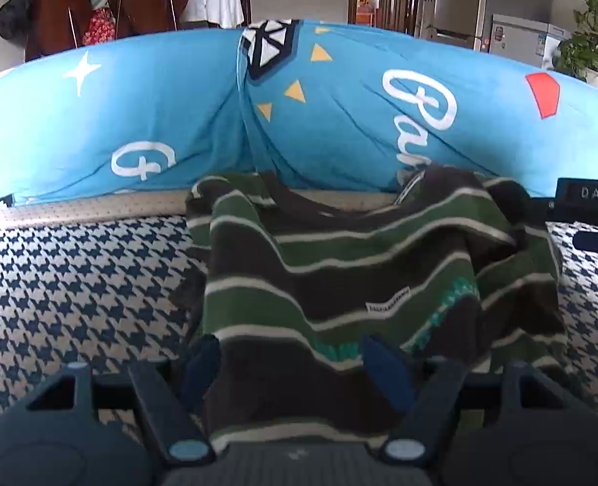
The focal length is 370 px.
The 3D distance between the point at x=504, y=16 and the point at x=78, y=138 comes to 2.227 meters.
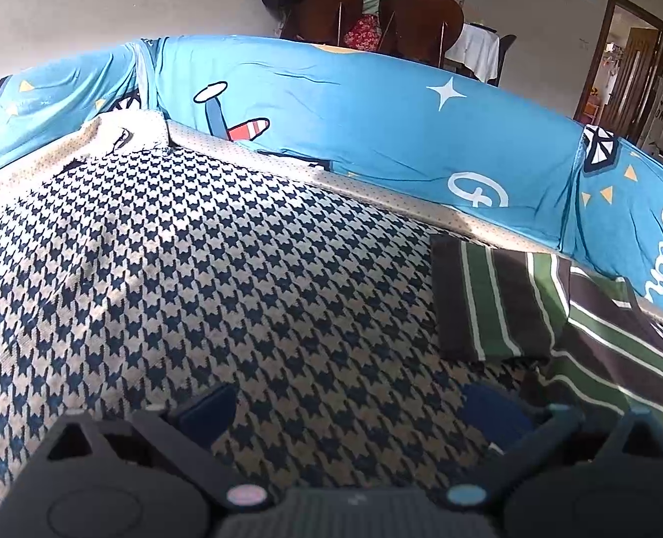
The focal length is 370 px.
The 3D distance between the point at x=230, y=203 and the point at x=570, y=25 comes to 4.290 meters.
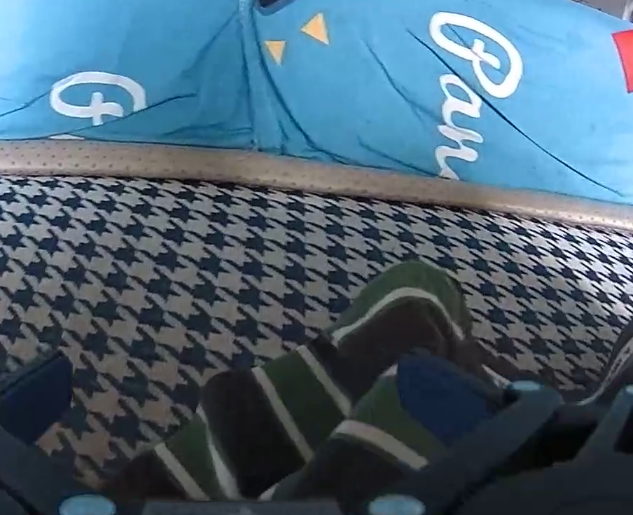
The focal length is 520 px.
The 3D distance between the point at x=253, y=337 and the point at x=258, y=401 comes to 0.043 meters.
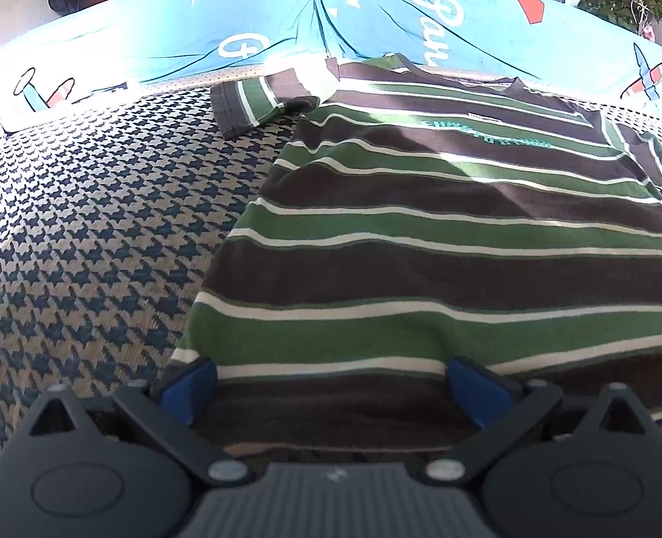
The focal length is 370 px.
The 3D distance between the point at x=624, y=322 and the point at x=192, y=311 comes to 0.231 meters.
